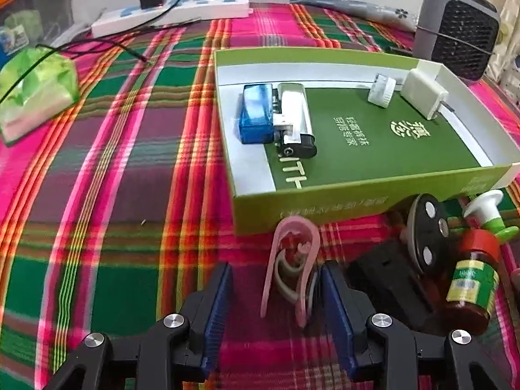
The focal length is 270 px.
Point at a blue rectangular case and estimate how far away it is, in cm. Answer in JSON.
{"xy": [256, 112], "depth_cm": 17.2}
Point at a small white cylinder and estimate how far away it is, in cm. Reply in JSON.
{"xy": [382, 92], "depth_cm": 20.1}
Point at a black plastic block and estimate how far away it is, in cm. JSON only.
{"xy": [391, 282], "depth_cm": 10.9}
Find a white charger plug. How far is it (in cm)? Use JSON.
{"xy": [424, 92], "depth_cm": 20.6}
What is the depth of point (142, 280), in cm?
12.1
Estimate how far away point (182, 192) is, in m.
0.153
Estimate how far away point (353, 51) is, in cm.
21.2
